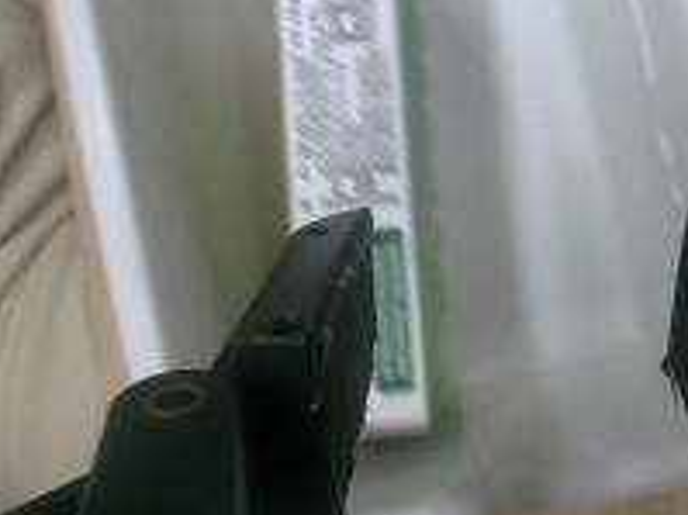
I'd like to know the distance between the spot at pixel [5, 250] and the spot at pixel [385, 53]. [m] 0.224
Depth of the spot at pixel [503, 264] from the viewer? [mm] 258
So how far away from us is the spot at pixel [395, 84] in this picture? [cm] 16.9
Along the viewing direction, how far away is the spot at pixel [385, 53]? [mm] 170
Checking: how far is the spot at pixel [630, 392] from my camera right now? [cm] 25.1
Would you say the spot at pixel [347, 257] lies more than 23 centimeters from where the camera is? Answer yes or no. No
